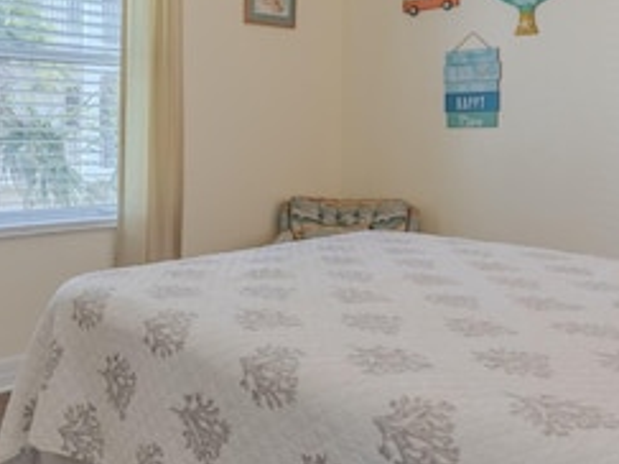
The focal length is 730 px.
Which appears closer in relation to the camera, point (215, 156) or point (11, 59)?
point (11, 59)

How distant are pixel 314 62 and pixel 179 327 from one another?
2849 mm

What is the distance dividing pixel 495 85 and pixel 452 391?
2.61 metres

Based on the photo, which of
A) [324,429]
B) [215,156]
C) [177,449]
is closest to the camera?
[324,429]

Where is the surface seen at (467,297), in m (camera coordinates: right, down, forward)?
(0.37, 0.15, 1.71)

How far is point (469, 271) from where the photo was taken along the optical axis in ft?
6.57

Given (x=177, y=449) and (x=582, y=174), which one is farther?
(x=582, y=174)

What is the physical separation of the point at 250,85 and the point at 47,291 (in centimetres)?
142

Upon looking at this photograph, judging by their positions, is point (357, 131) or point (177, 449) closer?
point (177, 449)

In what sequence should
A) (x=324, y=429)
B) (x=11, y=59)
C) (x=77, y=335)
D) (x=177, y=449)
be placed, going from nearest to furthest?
(x=324, y=429)
(x=177, y=449)
(x=77, y=335)
(x=11, y=59)

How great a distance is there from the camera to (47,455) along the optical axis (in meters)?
1.81

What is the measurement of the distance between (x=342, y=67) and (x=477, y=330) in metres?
2.97

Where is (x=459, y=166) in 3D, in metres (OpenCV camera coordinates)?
(0.76, -0.33, 3.63)

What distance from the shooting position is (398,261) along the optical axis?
83.7 inches

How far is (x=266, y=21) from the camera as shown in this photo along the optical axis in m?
3.80

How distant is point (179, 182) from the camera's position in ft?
11.2

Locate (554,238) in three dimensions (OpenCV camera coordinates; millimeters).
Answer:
(1115, 24, 3275)

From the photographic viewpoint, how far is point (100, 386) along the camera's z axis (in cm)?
158

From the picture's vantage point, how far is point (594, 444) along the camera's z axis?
905 millimetres

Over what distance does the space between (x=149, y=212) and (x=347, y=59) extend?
5.00 ft

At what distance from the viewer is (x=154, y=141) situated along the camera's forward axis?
3327mm

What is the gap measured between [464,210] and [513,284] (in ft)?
5.97

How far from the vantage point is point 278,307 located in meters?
1.57
